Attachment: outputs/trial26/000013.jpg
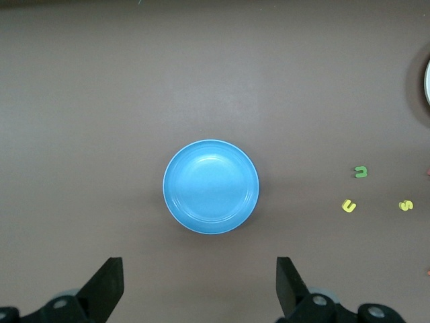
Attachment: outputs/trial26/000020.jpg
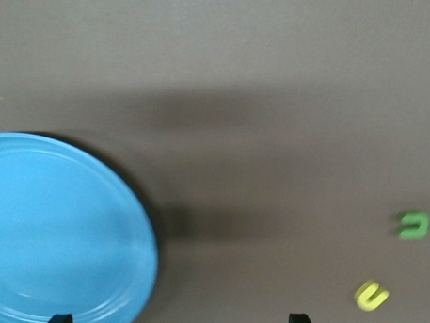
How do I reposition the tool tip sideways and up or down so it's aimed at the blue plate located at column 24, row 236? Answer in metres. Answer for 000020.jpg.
It needs 0.141 meters to the left and 0.006 meters up.
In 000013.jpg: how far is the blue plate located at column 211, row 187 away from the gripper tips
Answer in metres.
The blue plate located at column 211, row 187 is 0.391 meters away.
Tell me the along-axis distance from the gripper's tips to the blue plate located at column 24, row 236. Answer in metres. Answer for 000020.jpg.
I'd say 0.139 meters.
